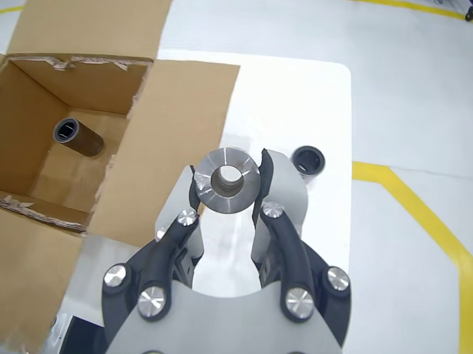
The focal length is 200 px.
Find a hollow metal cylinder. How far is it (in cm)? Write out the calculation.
Pixel: (70, 132)
Edge pixels: (73, 149), (85, 125)
Size in the image = √((85 − 73)² + (149 − 125)²) = 27 px
Actual size ≈ 4.9 cm
Depth = focal length × actual size / size in the image = 200 × 4.9 / 27 = 36.3 cm
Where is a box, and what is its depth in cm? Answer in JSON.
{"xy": [81, 54], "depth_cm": 27.5}
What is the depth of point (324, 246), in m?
0.316
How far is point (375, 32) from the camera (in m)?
1.272
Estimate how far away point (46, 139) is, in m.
0.404
